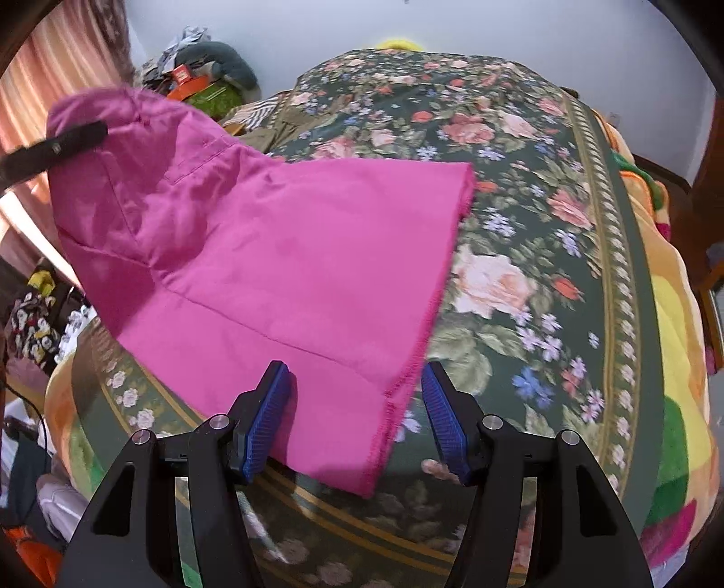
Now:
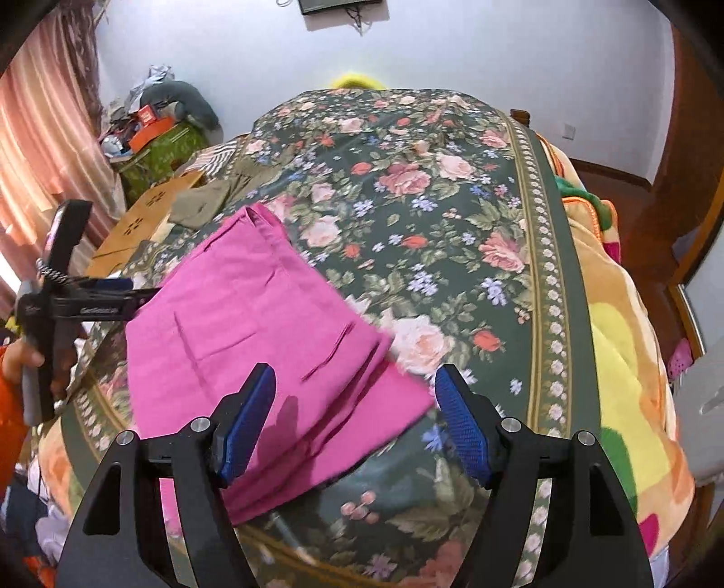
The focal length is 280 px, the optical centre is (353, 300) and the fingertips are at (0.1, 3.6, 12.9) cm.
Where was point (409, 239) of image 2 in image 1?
[479, 184]
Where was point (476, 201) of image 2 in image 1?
[541, 158]
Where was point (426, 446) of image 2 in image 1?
[516, 391]
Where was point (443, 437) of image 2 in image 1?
[533, 383]
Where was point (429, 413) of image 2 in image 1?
[519, 356]
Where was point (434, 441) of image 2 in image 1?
[524, 387]
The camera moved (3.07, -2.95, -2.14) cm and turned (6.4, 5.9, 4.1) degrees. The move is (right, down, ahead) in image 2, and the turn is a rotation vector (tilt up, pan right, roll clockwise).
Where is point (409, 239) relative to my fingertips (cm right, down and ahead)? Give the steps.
Same point in image 1: (479, 184)
Lens distortion: too large to triangulate
Depth ≈ 27.2 cm
Right of the camera ≈ 5.6 cm
Down from the camera ≈ -6.0 cm
Offset = (right, down, depth) − fingertips = (5.6, -6.0, 27.2) − (0.1, 3.6, 12.9) = (5.5, -9.6, 14.3) cm
Is that point where the fingertips would close? no
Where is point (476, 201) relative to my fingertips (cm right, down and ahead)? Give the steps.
Same point in image 1: (541, 158)
Lens distortion: too large to triangulate
Depth ≈ 28.4 cm
Right of the camera ≈ 14.0 cm
Down from the camera ≈ -11.2 cm
Offset = (right, down, depth) − fingertips = (14.0, -11.2, 28.4) − (0.1, 3.6, 12.9) = (13.9, -14.8, 15.5) cm
Is that point where the fingertips would close? no
